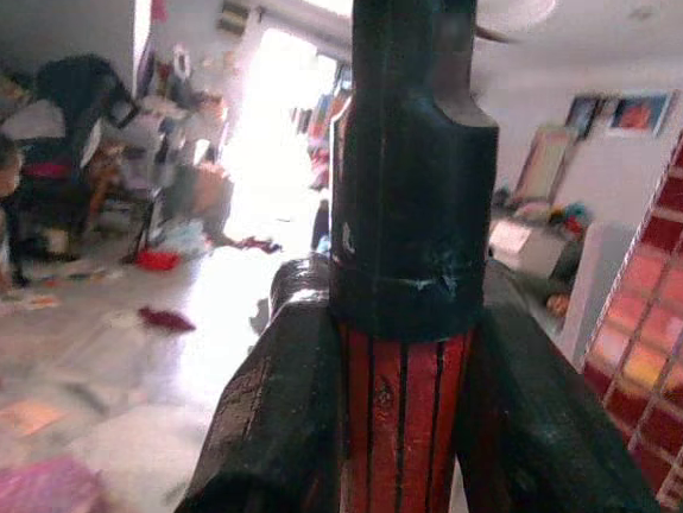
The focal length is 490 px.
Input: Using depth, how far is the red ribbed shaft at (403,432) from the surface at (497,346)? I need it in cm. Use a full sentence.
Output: Taking depth into account, the red ribbed shaft at (403,432) and the surface at (497,346) are 1.9 centimeters apart.
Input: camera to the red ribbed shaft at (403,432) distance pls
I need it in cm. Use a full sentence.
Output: The depth of the red ribbed shaft at (403,432) is 7.1 centimeters.
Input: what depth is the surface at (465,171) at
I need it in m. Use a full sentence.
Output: The distance from the camera to the surface at (465,171) is 0.060 meters.
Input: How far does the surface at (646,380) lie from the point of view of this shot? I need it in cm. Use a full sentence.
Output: The range from the camera to the surface at (646,380) is 51.9 centimeters.
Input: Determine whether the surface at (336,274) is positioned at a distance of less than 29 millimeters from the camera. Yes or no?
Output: no
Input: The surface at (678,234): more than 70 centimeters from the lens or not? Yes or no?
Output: no
